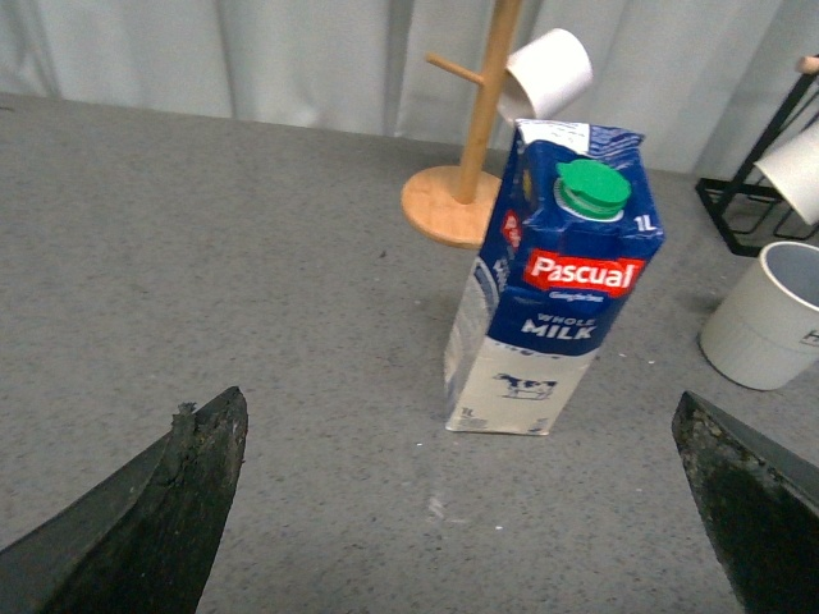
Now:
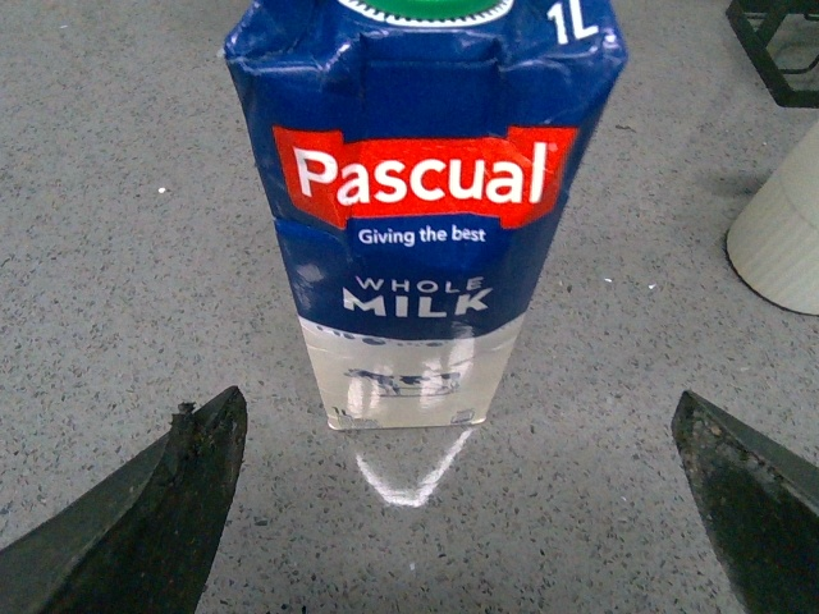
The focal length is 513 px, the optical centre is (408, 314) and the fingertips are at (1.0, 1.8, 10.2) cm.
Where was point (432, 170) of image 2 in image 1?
[585, 271]
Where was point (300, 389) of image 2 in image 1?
[425, 404]
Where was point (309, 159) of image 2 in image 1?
[543, 261]
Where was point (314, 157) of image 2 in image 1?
[545, 261]
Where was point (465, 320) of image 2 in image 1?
[577, 343]
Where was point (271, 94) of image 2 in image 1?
[539, 237]
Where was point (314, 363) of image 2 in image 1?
[474, 372]
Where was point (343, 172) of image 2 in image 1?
[553, 267]
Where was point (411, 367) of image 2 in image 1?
[535, 373]
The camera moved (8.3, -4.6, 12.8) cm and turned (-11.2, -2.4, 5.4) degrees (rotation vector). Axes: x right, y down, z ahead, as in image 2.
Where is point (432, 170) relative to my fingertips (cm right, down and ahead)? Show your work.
Match in image 1: (585, 271)
Lens distortion: small
Without the rotation = (585, 271) rotated by (11.2, 2.4, -5.4) degrees = (607, 147)
Parallax in x = 607 - 432 = 175 px
Pixels from centre = 607 - 408 = 199 px
Depth = (focal length * move right - pixels from centre * move ahead) / parallax = (513 * 8.3 - 199 * 12.8) / 175 = (4257.9 - 2547.2) / 175 = 1710.7 / 175 = 9.8 cm
Right of the camera = (x - centre x) * depth / focal length = (432 - 408) * 9.8 / 513 = 0.5 cm
Down from the camera = (y - centre y) * depth / focal length = (170 - 314) * 9.8 / 513 = -2.8 cm
From the fingertips = (right, down, depth) - fingertips = (0.5, -2.8, 9.8) - (1.0, 1.8, 10.2) = (-0.5, -4.6, -0.4) cm
Is that point where the fingertips would close? no
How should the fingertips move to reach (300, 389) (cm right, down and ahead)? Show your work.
Match in image 1: (425, 404)
Lens distortion: small
Without the rotation = (425, 404) rotated by (11.2, 2.4, -5.4) degrees = (450, 300)
Parallax in x = 450 - 300 = 150 px
Pixels from centre = 450 - 408 = 42 px
Depth = (focal length * move right - pixels from centre * move ahead) / parallax = (513 * 8.3 - 42 * 12.8) / 150 = (4257.9 - 537.6) / 150 = 3720.3 / 150 = 24.8 cm
Right of the camera = (x - centre x) * depth / focal length = (300 - 408) * 24.8 / 513 = -5.2 cm
Down from the camera = (y - centre y) * depth / focal length = (389 - 314) * 24.8 / 513 = 3.6 cm
From the fingertips = (right, down, depth) - fingertips = (-5.2, 3.6, 24.8) - (1.0, 1.8, 10.2) = (-6.2, 1.8, 14.6) cm
Is that point where the fingertips would close? no
